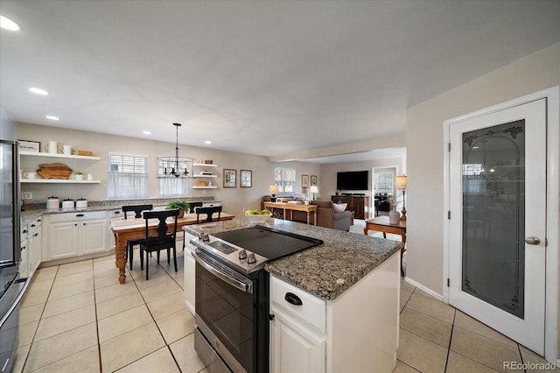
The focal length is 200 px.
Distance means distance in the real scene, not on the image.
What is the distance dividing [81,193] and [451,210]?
6.25m

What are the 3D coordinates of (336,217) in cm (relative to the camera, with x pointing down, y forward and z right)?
(84, 542, 152)

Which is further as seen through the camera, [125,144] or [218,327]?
[125,144]

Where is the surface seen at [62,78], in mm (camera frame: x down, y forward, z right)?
(-1111, 2062, -2235)

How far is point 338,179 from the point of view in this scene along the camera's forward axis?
934cm

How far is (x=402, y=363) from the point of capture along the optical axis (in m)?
1.53

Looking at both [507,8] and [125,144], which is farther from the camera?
[125,144]

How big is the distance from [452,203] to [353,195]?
6.42 meters

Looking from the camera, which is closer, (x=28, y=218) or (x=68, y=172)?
(x=28, y=218)

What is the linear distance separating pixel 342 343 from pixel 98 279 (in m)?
3.54

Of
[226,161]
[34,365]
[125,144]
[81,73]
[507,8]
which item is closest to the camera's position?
[507,8]

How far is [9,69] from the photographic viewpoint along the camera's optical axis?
189 cm

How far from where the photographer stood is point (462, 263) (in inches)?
86.2

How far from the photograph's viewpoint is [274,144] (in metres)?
5.51

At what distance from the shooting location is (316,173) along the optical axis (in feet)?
32.8

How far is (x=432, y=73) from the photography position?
1.95m

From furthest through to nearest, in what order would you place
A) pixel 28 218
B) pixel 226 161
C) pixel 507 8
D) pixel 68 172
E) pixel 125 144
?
pixel 226 161 → pixel 125 144 → pixel 68 172 → pixel 28 218 → pixel 507 8

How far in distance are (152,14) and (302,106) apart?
75.4 inches

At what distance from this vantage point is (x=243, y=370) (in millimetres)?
1118

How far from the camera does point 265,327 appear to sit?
1071mm

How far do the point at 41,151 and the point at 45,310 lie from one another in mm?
3148

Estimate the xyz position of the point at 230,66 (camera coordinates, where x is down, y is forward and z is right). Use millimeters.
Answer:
(-1119, 1879, -463)

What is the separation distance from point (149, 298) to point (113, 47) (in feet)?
8.45
